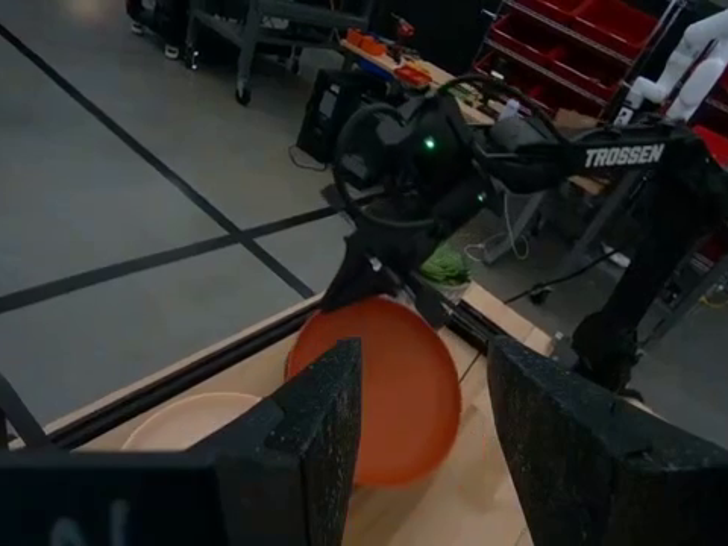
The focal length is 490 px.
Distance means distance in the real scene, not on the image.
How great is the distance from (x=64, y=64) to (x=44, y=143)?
1.11 metres

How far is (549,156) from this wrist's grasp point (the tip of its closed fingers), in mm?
417

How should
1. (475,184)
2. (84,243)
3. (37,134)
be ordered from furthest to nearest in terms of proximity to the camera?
(37,134)
(84,243)
(475,184)

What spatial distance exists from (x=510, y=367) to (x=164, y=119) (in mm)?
3450

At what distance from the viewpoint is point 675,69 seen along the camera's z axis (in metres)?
2.15

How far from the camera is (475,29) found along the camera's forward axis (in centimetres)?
443.4

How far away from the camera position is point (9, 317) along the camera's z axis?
1.63 meters

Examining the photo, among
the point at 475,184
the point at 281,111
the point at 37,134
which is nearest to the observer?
the point at 475,184

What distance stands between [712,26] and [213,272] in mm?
2402

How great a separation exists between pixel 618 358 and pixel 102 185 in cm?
238.8

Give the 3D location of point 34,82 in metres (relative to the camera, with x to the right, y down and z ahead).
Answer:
(-1.910, -1.105, 2.928)

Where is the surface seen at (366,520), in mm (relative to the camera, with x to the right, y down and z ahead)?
(3, 269, 528)

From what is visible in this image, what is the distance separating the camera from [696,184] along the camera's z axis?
1.704 ft

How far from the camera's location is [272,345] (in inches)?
24.65

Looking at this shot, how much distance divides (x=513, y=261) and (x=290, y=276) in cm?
163.9

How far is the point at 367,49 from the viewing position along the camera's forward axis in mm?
3278

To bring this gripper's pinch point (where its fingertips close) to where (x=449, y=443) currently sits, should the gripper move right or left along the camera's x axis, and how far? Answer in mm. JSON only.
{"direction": "right", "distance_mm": 76}

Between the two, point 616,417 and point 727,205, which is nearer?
point 616,417

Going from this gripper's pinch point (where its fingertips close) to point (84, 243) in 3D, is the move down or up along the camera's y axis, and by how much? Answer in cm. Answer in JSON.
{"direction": "up", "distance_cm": 13.9}

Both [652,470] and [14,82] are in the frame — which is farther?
[14,82]

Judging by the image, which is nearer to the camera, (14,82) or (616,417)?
(616,417)

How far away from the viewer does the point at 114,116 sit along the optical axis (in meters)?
2.95

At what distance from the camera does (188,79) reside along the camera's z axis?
12.374 ft

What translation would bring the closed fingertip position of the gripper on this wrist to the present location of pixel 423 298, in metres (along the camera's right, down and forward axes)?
(0.043, 0.004, 0.363)

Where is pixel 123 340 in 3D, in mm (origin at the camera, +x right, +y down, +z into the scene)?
(-818, 230, 1706)

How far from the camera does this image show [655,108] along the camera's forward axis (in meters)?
2.28

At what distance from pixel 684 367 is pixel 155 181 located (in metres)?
3.17
